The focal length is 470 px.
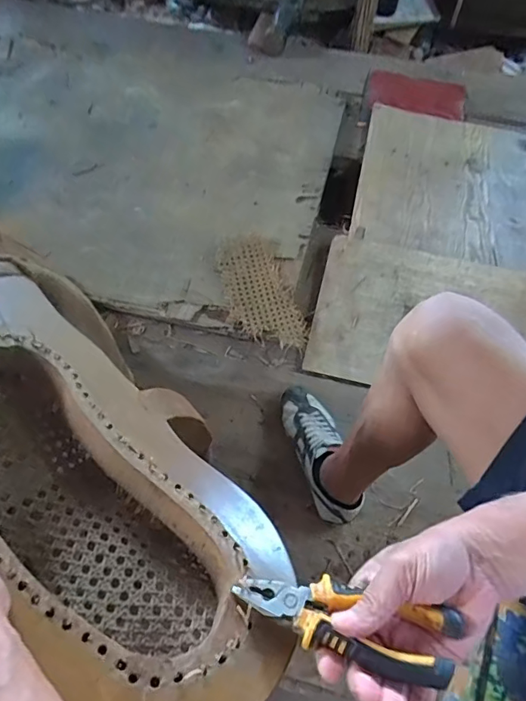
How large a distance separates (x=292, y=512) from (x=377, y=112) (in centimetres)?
126.4

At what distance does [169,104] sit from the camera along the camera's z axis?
1.467m

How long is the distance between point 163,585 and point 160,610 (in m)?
0.020

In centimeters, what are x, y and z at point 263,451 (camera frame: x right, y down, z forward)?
(0.1, 20.5, 95.6)

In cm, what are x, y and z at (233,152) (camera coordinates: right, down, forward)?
(-8.0, -53.7, 128.0)

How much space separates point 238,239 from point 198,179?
0.275 metres

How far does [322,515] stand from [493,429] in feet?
1.547

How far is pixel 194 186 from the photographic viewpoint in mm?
1360

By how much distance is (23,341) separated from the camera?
1.570 ft

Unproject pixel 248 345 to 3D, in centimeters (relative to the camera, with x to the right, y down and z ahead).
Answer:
(-3.3, -1.1, 106.4)

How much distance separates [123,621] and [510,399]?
0.408 meters

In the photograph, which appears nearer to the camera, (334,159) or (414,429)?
(414,429)

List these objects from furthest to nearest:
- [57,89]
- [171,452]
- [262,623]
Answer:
1. [57,89]
2. [171,452]
3. [262,623]

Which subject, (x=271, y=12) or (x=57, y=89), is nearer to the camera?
(x=57, y=89)

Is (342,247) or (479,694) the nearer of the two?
(479,694)

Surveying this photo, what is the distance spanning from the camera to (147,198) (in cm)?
122.1

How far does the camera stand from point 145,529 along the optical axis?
449 millimetres

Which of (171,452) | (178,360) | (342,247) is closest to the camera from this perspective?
(171,452)

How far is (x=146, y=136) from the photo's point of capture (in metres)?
1.417

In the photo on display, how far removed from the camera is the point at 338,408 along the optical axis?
1013 millimetres

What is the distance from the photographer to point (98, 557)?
420mm

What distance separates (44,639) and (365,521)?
687mm

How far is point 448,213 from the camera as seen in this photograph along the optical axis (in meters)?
1.262
